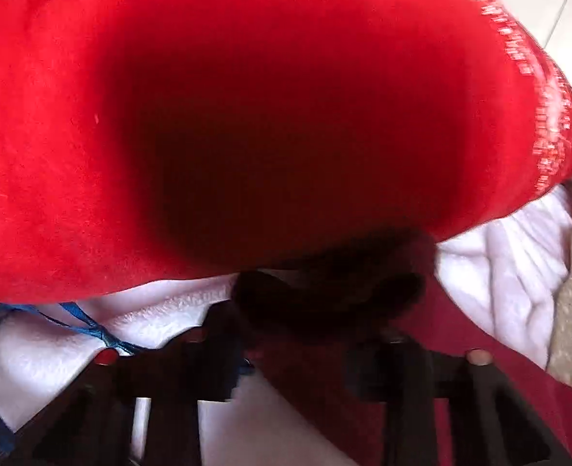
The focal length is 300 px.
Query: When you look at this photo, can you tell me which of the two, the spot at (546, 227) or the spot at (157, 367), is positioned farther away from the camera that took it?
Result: The spot at (546, 227)
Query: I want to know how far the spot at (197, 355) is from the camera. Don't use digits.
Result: Eight centimetres
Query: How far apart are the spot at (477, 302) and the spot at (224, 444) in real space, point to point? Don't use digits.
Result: Eighteen centimetres
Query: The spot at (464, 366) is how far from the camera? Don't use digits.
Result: Seven centimetres
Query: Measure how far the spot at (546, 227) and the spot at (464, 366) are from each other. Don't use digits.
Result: Thirty-four centimetres
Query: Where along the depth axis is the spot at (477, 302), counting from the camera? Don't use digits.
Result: Seventeen centimetres
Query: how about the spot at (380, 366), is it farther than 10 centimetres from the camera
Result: No
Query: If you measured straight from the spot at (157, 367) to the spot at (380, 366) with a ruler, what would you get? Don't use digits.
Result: Six centimetres
